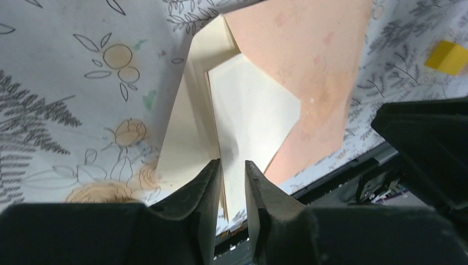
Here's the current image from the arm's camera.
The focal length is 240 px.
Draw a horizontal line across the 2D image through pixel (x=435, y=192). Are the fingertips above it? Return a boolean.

True.

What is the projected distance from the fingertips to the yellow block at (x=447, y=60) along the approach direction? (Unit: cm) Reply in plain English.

Along the tool axis, the yellow block at (x=447, y=60) sits beyond the tool tip by 12 centimeters.

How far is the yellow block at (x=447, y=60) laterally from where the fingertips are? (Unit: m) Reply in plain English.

The sideways correction needed to align the end effector with the yellow block at (x=447, y=60) is 0.20 meters to the right.

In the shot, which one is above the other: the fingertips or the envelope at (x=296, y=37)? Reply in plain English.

The envelope at (x=296, y=37) appears above the fingertips in the shot.

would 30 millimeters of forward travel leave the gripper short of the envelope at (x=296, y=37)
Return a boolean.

true

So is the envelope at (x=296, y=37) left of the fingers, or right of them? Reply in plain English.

From the hand's current position, the envelope at (x=296, y=37) is to the right.

